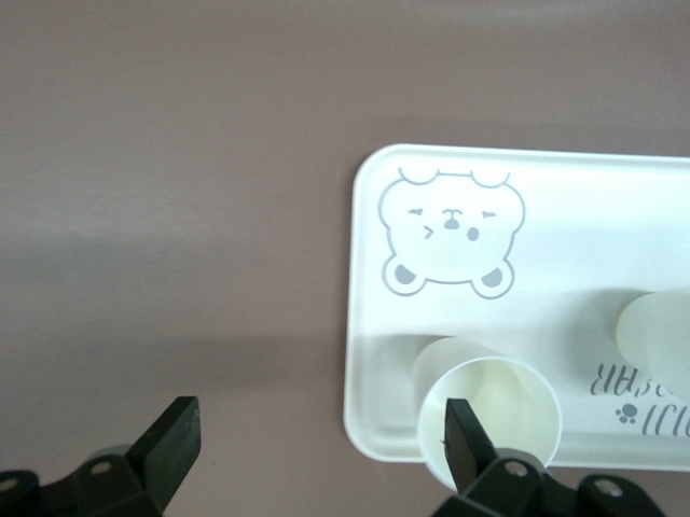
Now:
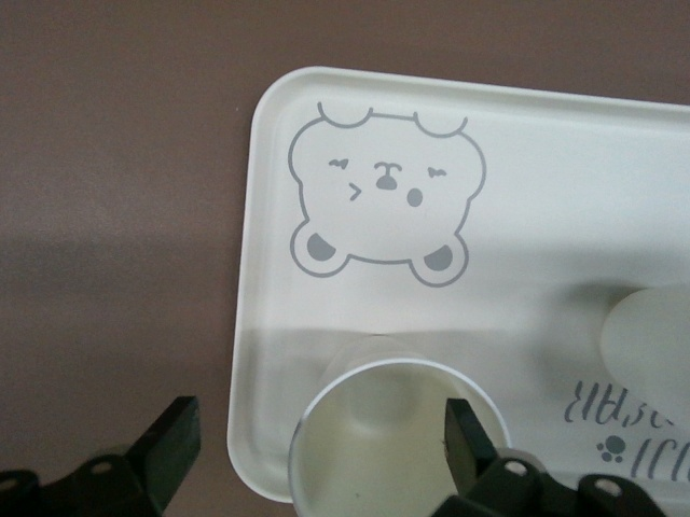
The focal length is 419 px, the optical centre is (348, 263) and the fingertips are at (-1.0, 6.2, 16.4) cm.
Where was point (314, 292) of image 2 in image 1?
[401, 307]
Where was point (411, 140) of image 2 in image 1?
[469, 191]
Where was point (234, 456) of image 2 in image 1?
[351, 427]
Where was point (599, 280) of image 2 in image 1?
[612, 289]
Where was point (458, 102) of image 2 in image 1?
[504, 161]
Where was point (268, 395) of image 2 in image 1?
[372, 383]
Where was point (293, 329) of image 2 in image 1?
[388, 334]
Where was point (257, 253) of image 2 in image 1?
[360, 281]
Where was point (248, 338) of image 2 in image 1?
[356, 343]
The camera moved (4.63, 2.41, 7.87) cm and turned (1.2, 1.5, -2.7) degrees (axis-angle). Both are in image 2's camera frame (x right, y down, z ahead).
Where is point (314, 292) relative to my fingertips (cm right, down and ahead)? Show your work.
Same point in image 1: (401, 307)
Lens distortion: small
With the camera's turn undone = (401, 307) rotated by (-1.2, -1.5, 2.7) degrees = (388, 318)
Shift in x = 388 - 314 = 74 px
Pixels from centre = 388 - 348 = 40 px
Depth = (focal length * move right - pixels from centre * move ahead) / shift = (419 * 4.63 - 40 * 7.87) / 74 = (1939.97 - 314.8) / 74 = 1625.17 / 74 = 22.0 cm
Right of the camera = (x - centre x) * depth / focal length = (314 - 348) * 22.0 / 419 = -1.8 cm
Down from the camera = (y - centre y) * depth / focal length = (292 - 263) * 22.0 / 419 = 1.5 cm
From the fingertips = (right, down, depth) - fingertips = (-1.8, 1.5, 22.0) - (-1.0, 6.2, 16.4) = (-0.8, -4.7, 5.6) cm
Between the fingers? no
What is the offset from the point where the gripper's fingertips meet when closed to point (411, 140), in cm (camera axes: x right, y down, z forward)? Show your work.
Same point in image 1: (469, 191)
Lens distortion: small
With the camera's turn undone = (469, 191) rotated by (-1.2, -1.5, 2.7) degrees = (460, 206)
Shift in y = 206 - 140 = 66 px
Pixels from centre = 206 - 263 = -57 px
Depth = (focal length * move down - pixels from centre * move ahead) / shift = (419 * 2.41 - (-57) * 7.87) / 66 = (1009.79 - (-448.59)) / 66 = 1458.38 / 66 = 22.1 cm
Right of the camera = (x - centre x) * depth / focal length = (411 - 348) * 22.1 / 419 = 3.3 cm
Down from the camera = (y - centre y) * depth / focal length = (140 - 263) * 22.1 / 419 = -6.5 cm
From the fingertips = (right, down, depth) - fingertips = (3.3, -6.5, 22.1) - (-1.0, 6.2, 16.4) = (4.3, -12.7, 5.7) cm
Between the fingers? no
